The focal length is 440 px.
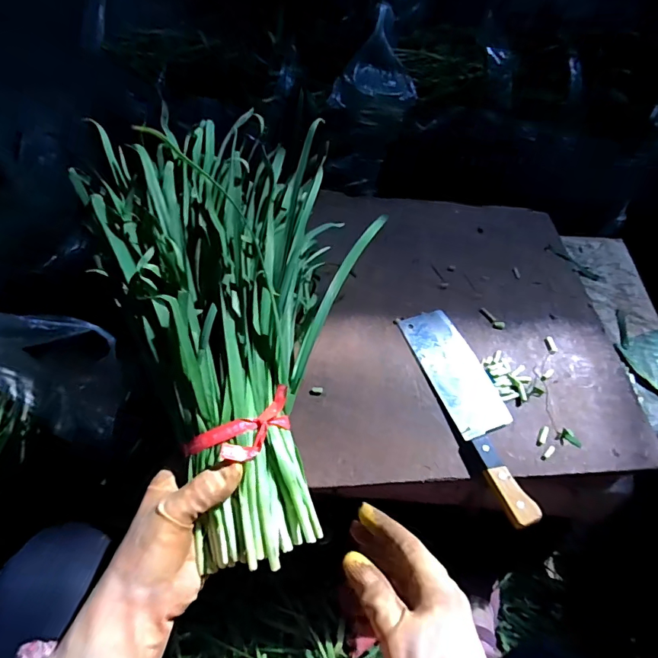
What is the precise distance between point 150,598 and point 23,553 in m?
0.157

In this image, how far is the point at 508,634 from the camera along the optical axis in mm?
697

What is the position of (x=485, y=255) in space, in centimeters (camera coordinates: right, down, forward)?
(23.4, -11.0, 65.0)

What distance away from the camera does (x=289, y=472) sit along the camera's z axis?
1.087 feet

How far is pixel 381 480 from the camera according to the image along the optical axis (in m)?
0.471

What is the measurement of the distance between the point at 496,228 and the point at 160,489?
1.937ft

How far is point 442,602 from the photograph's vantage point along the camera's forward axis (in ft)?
0.977

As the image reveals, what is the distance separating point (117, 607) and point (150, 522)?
0.175 ft

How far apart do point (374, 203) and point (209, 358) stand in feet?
1.537

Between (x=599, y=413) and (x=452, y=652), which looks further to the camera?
(x=599, y=413)

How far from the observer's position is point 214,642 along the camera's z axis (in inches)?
24.27

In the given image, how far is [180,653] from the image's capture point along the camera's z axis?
1.997ft

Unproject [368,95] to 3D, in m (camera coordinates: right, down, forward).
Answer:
(0.064, -0.382, 0.711)

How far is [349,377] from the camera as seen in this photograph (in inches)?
21.10

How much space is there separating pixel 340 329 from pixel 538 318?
27.3cm

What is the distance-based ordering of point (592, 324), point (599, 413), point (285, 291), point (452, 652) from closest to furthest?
point (452, 652), point (285, 291), point (599, 413), point (592, 324)

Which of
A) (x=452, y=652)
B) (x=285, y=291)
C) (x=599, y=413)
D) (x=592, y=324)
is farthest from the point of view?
(x=592, y=324)

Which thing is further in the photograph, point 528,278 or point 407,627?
point 528,278

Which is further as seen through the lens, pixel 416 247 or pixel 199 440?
pixel 416 247

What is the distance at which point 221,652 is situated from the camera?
0.615m

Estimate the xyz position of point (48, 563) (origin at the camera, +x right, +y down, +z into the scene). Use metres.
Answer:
(-0.230, 0.192, 0.356)

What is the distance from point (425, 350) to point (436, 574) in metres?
0.286

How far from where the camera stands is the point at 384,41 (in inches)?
28.14
